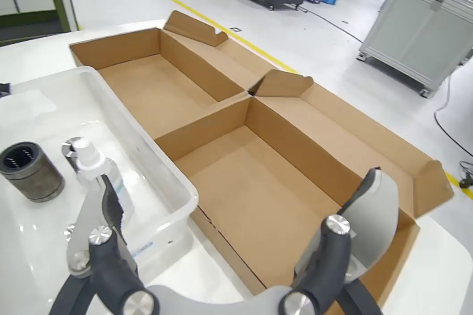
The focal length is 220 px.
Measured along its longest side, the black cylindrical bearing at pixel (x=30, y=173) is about 8 centimeters.
